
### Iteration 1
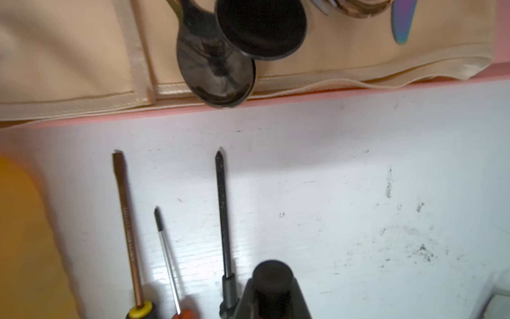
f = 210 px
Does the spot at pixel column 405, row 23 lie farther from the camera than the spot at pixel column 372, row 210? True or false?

False

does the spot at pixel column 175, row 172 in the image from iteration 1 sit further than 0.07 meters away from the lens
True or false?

True


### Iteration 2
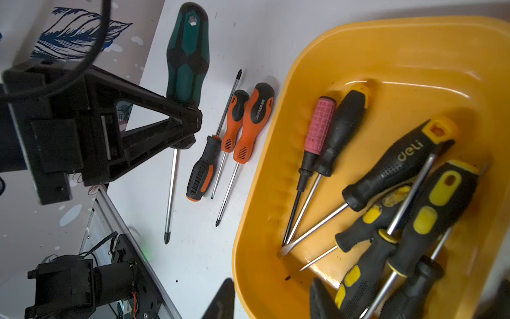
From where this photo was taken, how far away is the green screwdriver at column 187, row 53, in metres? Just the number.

0.167

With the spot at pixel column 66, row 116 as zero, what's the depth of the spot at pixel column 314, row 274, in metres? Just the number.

0.093

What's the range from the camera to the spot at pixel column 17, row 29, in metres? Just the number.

0.119


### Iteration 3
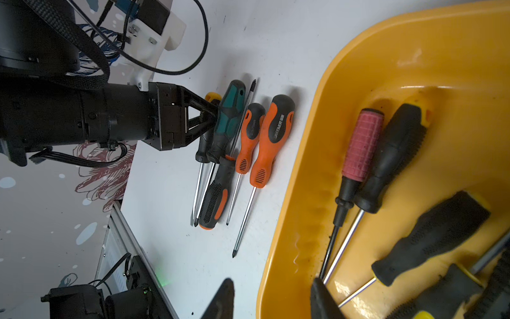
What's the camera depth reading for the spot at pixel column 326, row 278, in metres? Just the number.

0.186

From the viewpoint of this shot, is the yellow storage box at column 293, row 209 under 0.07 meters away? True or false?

False

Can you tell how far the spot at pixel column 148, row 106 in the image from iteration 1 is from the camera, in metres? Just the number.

0.129

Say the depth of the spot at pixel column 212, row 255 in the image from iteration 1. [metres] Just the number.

0.154

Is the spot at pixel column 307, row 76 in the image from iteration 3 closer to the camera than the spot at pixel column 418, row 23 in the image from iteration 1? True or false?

False

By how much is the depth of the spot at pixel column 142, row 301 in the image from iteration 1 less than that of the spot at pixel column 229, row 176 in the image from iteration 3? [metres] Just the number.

0.135

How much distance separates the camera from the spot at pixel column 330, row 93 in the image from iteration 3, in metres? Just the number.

0.154

